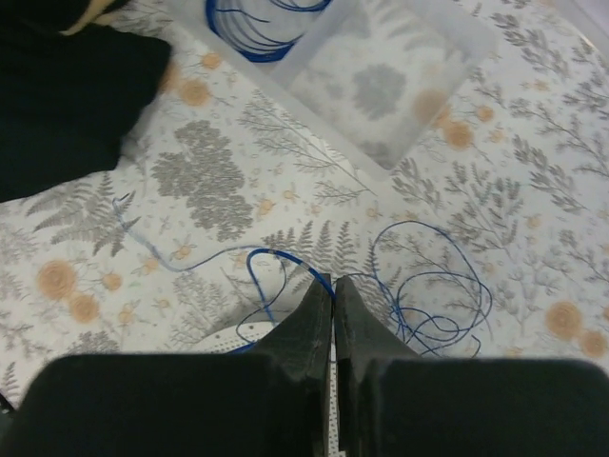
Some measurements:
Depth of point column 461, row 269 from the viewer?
0.418 m
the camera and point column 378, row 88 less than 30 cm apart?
Nope
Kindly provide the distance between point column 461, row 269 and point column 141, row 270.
0.332 m
